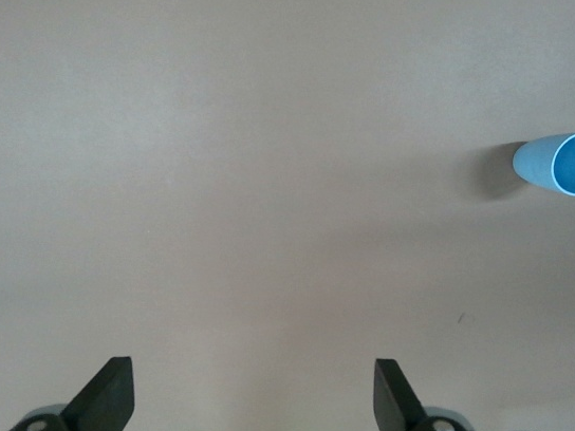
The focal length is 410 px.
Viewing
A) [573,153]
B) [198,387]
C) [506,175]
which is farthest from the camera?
[198,387]

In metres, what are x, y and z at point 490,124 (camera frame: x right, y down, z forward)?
(0.289, -0.130, 0.589)

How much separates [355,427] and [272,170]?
0.444 m

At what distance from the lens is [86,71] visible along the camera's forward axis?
0.552m

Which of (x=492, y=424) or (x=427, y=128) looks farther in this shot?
(x=492, y=424)

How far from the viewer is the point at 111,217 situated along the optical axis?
1.930 ft

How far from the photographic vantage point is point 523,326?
647mm

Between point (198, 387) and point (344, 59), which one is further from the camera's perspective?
point (198, 387)

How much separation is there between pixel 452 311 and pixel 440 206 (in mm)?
168

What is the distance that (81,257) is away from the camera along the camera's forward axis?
1.958 ft

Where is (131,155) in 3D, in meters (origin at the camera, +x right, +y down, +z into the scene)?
(-0.220, -0.084, 0.574)

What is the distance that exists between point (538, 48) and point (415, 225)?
0.960 ft

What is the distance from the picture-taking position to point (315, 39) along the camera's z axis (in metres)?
0.558

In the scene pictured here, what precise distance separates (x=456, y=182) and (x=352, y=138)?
166 mm

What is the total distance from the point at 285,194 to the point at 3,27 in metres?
0.436

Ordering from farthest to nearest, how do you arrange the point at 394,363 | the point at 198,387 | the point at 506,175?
the point at 198,387 → the point at 506,175 → the point at 394,363

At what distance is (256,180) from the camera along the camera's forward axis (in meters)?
0.588

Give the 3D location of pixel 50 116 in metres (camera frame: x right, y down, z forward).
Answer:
(-0.328, -0.137, 0.560)

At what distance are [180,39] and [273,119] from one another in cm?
16.2

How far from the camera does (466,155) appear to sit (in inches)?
23.44

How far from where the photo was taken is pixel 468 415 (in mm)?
672

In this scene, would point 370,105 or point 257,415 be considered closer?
point 370,105

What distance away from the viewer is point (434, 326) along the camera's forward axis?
2.102 ft
